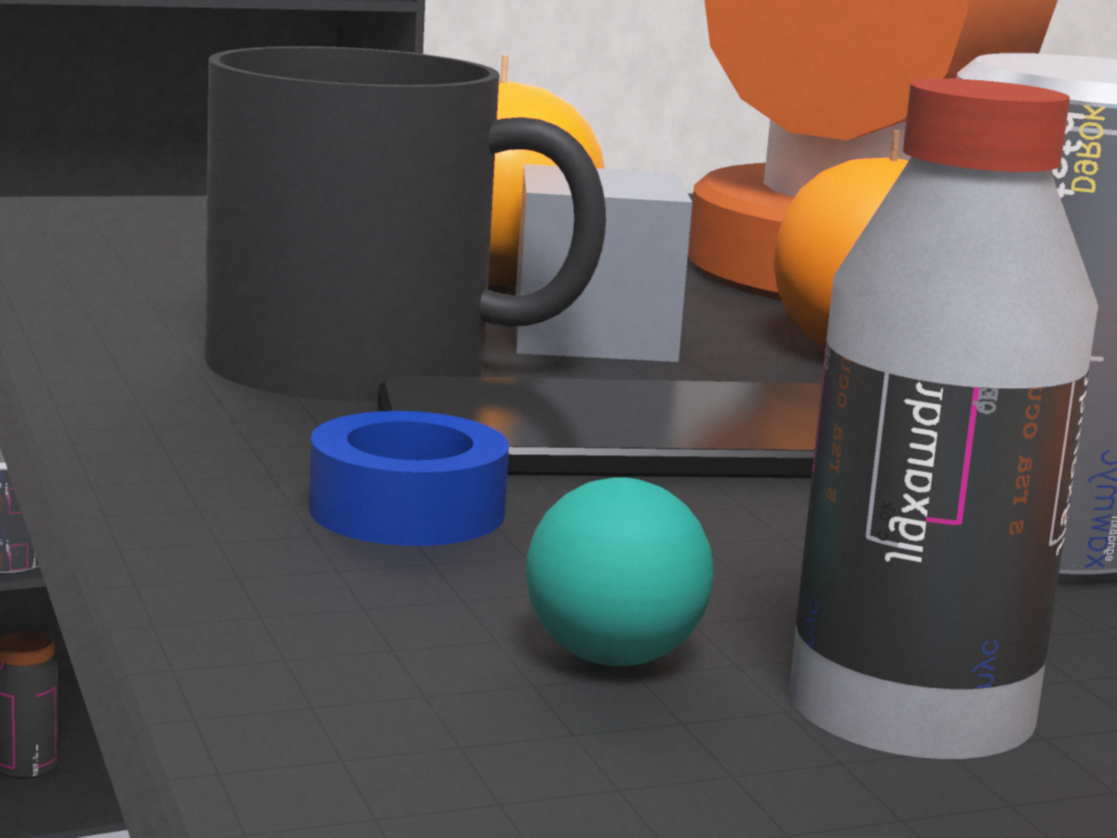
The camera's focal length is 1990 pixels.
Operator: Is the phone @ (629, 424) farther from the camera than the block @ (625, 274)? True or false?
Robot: False
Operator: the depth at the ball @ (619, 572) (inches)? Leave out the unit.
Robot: 15.9
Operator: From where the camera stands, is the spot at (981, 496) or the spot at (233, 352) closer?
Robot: spot at (981, 496)
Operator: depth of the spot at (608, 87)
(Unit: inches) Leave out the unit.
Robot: 126.6
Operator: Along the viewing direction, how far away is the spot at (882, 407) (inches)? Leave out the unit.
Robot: 14.9
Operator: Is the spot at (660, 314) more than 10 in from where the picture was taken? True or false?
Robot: True
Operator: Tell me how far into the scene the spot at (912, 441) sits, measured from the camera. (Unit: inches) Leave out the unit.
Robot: 14.8
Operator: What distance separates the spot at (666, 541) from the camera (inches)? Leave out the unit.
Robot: 16.0
